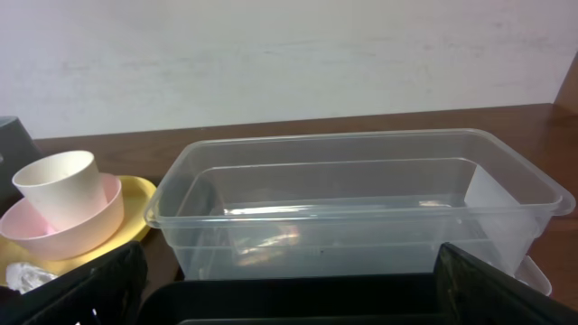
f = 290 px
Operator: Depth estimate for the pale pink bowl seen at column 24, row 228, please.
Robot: Approx. 12.1 inches.
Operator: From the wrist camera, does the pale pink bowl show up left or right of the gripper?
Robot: Left.
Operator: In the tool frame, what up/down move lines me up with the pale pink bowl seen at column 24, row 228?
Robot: Down by 4.8 inches.
